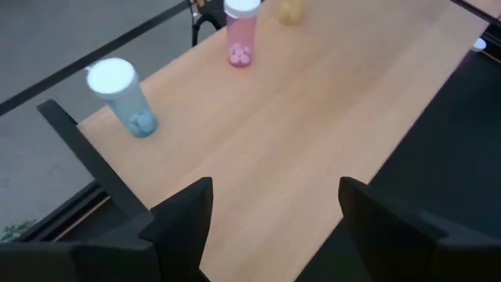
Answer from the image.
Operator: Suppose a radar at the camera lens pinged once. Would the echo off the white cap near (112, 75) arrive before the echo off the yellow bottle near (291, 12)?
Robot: Yes
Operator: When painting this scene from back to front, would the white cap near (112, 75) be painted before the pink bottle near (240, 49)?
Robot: No
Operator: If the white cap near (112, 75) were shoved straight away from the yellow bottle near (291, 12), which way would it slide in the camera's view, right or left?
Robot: Left
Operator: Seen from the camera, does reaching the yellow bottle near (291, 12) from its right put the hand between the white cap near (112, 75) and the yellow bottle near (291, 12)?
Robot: No
